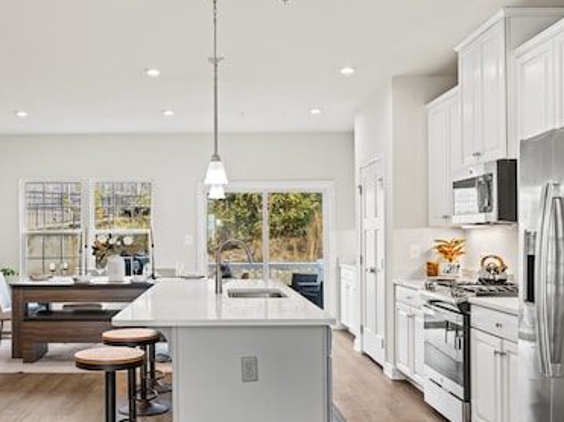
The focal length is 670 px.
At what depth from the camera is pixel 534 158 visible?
10.5ft

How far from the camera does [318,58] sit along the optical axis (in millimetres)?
5452

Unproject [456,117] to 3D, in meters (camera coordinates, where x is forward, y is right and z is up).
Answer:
(5.33, 1.32, 0.71)

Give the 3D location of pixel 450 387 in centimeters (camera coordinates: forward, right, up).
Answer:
(446, 108, -115)

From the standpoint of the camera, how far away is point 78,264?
8.90 meters

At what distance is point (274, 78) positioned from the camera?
6033mm

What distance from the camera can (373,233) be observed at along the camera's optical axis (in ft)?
22.1

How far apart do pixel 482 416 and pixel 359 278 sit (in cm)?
341

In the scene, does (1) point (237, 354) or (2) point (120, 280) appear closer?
(1) point (237, 354)

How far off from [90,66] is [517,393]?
13.0 ft

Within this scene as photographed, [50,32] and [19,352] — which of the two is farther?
[19,352]

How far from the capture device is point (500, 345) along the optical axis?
3770 mm

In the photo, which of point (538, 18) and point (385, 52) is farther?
point (385, 52)

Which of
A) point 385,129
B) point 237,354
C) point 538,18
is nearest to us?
point 237,354

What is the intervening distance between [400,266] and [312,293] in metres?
3.28

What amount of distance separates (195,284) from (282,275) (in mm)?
4176

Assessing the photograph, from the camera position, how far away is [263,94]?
22.0ft

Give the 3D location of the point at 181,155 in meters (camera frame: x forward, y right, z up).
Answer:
(8.98, -1.35, 0.74)

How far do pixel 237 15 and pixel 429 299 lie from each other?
2326mm

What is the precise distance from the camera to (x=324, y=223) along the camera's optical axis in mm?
9175

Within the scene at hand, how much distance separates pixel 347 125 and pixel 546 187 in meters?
5.71

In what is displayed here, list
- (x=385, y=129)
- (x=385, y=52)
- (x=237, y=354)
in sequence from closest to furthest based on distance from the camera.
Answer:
(x=237, y=354) < (x=385, y=52) < (x=385, y=129)

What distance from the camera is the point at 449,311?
4.43 m
